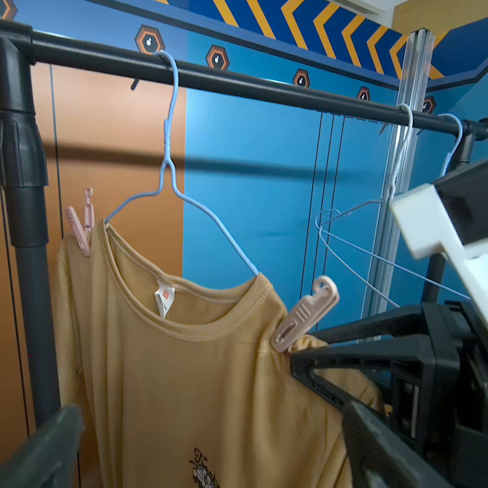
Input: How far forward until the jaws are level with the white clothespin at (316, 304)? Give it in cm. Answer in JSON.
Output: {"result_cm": 8.7}
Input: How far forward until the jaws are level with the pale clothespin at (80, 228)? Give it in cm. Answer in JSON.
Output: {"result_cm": 28.0}
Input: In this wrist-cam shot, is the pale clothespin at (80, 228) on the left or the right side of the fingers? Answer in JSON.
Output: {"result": "left"}
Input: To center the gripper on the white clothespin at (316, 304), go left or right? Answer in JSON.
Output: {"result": "right"}
